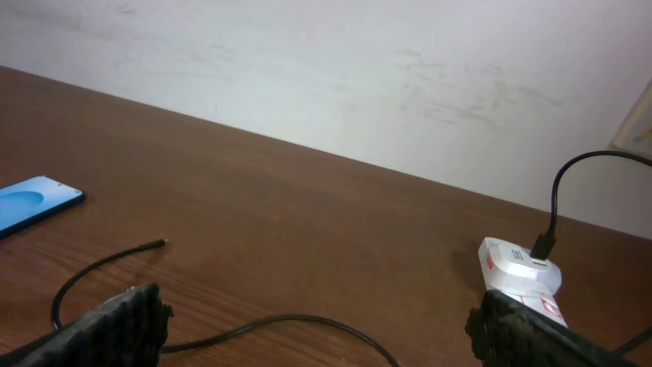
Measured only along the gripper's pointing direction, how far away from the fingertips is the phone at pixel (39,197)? 25.5cm
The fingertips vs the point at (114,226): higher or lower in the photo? Lower
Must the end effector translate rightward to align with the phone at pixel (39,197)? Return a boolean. False
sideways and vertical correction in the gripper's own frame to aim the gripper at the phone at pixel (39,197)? Left 32.3cm / down 9.8cm
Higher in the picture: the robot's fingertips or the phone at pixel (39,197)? The phone at pixel (39,197)
